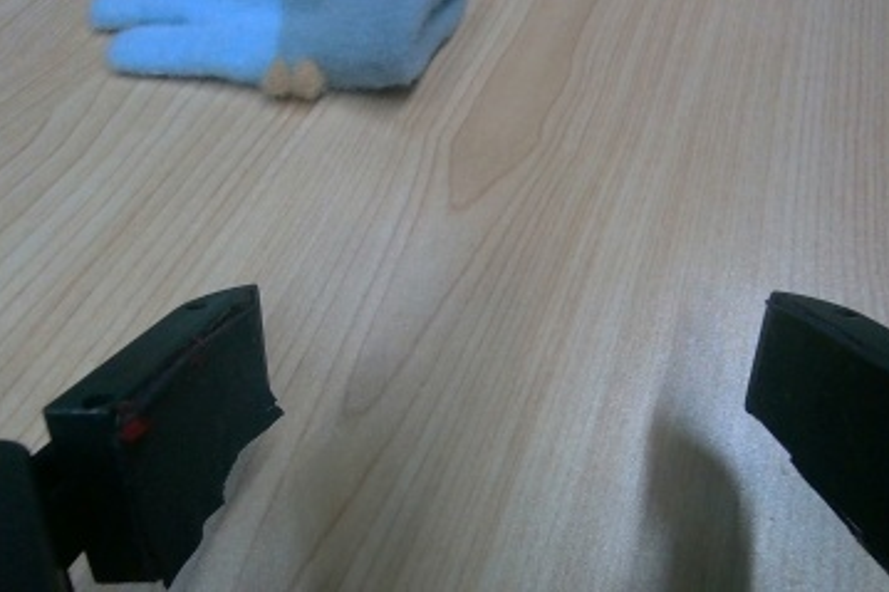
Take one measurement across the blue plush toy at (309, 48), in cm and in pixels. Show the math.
True size ≈ 10.5 cm
Opposite edges: (110, 48), (437, 48)
Size in pixels = 437 − 110 = 327 px
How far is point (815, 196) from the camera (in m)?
0.138
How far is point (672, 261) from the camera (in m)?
0.128
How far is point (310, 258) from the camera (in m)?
0.132
